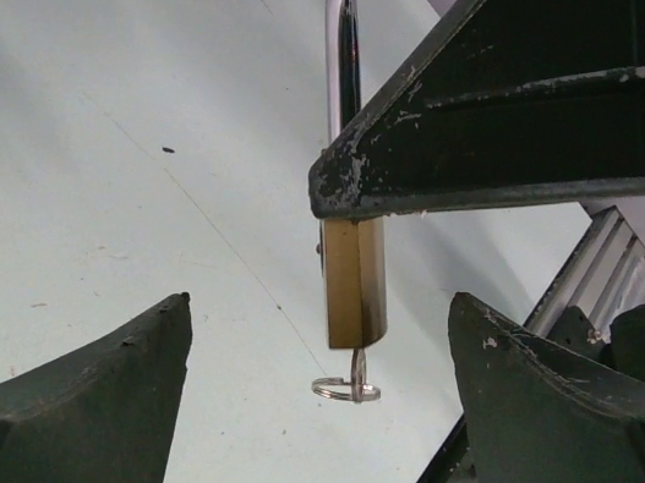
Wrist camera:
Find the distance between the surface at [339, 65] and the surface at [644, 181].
About 3.1 inches.
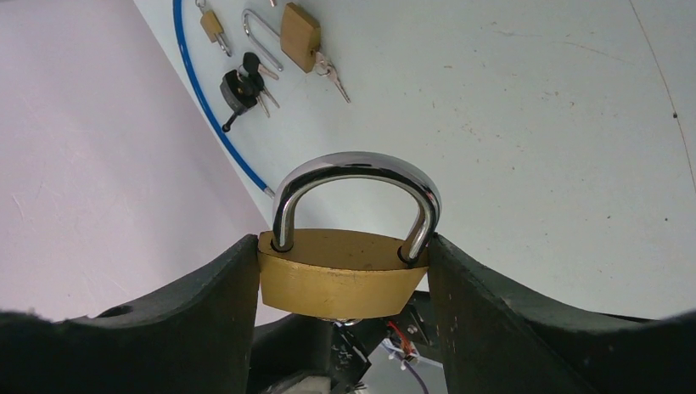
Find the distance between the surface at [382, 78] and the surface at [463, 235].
About 7.0 inches.
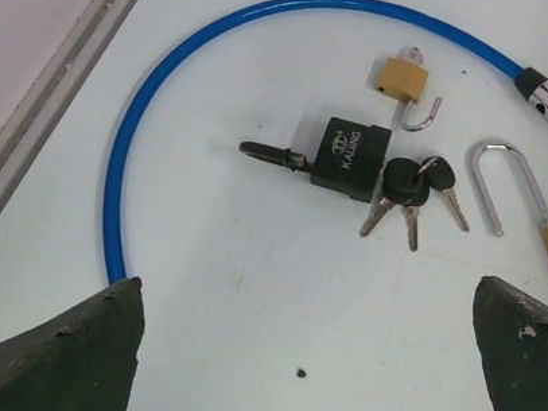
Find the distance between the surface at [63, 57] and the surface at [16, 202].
About 6.5 inches.
